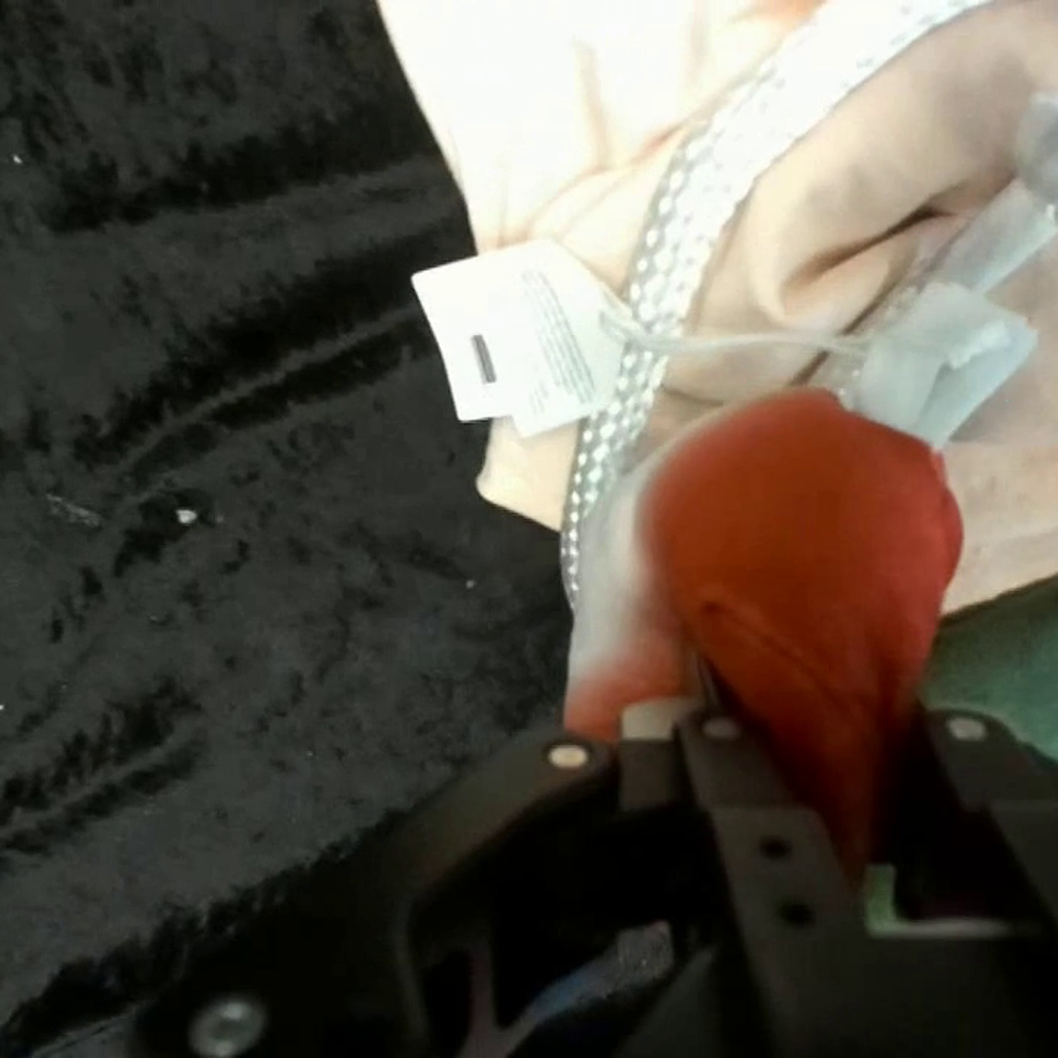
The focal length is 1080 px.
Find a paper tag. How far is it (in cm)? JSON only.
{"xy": [522, 346], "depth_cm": 21.8}
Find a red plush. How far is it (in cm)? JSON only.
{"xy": [810, 545], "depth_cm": 13.6}
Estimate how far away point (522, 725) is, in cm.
29.6
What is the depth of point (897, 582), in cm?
13.7
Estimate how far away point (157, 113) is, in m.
0.253
